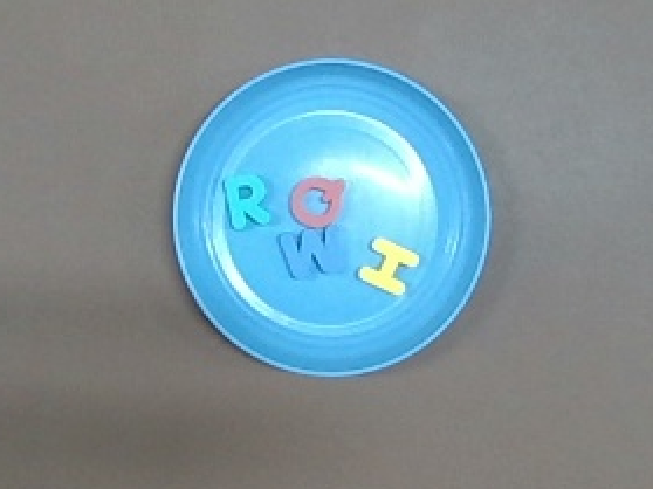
the blue plate physical width - 0.199 metres
